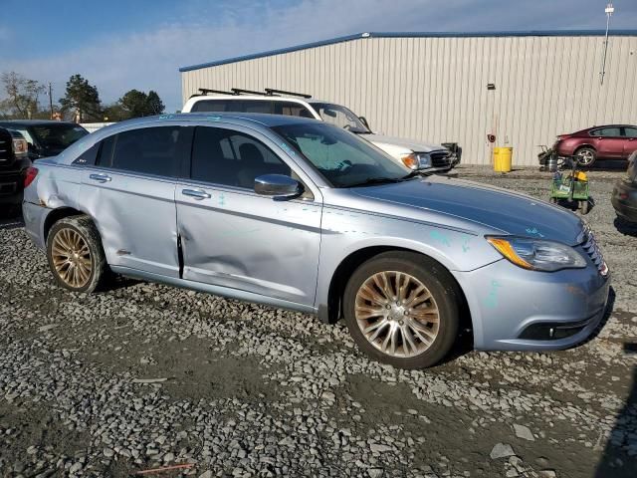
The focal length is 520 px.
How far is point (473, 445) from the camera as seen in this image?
2559 mm

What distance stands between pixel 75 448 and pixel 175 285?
70.0 inches

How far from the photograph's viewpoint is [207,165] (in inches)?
159

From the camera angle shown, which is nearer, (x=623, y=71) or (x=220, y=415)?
(x=220, y=415)

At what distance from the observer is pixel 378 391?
306cm

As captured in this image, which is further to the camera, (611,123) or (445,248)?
(611,123)

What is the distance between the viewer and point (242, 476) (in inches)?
91.7

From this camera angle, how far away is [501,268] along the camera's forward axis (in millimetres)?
2984

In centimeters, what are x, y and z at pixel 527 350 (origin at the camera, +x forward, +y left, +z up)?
(306, -123, -65)

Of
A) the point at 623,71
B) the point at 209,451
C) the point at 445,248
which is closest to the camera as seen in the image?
the point at 209,451

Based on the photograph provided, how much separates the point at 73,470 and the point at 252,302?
5.58ft

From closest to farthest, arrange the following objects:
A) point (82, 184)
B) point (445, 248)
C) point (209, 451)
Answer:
point (209, 451) < point (445, 248) < point (82, 184)

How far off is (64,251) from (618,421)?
4489 mm

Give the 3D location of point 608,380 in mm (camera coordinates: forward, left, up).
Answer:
(3207, -1792, -876)

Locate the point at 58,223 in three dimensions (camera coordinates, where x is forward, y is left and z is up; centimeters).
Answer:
(473, 237, 14)

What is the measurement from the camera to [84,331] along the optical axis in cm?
397

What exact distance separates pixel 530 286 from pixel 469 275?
1.11ft

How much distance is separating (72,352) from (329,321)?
5.93 feet

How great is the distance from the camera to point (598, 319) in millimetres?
3283

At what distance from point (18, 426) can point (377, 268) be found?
7.12ft

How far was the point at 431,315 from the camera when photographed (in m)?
3.20

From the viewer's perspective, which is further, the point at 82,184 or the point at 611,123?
the point at 611,123

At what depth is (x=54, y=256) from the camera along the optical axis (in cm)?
485
